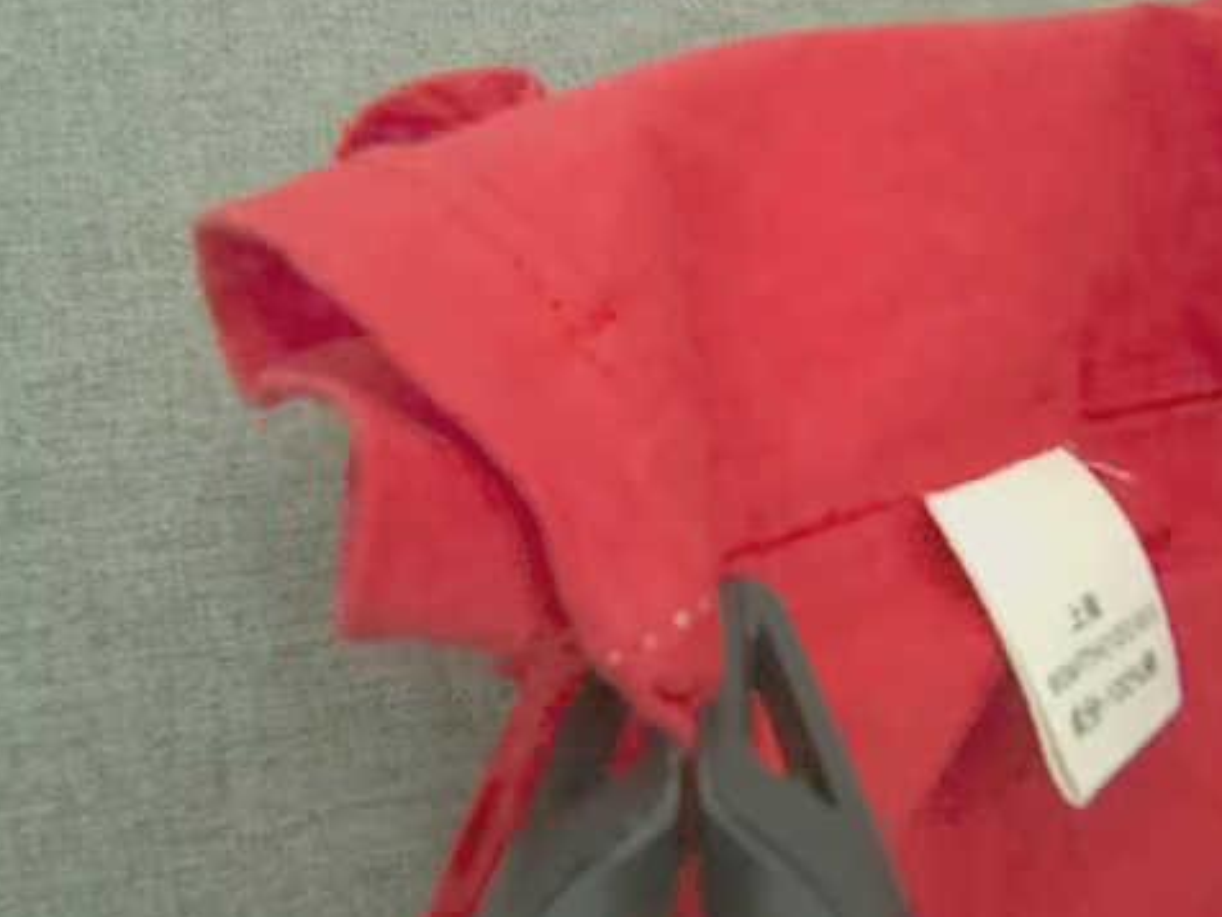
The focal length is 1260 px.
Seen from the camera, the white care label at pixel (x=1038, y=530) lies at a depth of 12 centimetres.
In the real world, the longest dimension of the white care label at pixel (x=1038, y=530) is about 3 centimetres.
